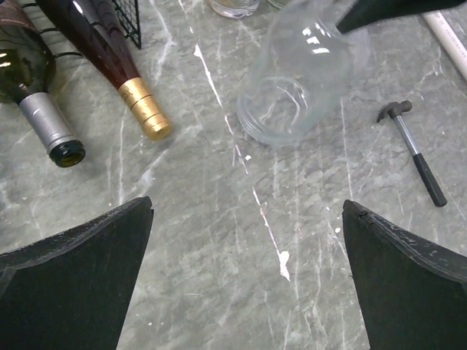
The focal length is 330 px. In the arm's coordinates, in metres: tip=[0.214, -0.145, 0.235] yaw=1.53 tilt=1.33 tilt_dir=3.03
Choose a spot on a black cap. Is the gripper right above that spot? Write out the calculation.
Black cap: pixel (67, 153)
Where the gripper would land: (188, 270)
Error right in the image ≈ -0.121 m
Error up in the image ≈ 0.083 m
Image right, in the arm's axes = (cos(yaw), sin(yaw)) = (cos(1.53), sin(1.53)) = (0.041, 0.999)
Image up, in the arm's axes = (-sin(yaw), cos(yaw)) = (-0.999, 0.041)
Move = error right × image right + error up × image up = -0.121 × (0.041, 0.999) + 0.083 × (-0.999, 0.041) = (-0.088, -0.117) m
Target = tip + move = (0.214, -0.145) + (-0.088, -0.117) = (0.126, -0.262) m
Length of the move = √((-0.088)² + (-0.117)²) = 0.146 m
Lined up (within 0.02 m)? 0.146 ≥ 0.02, so no
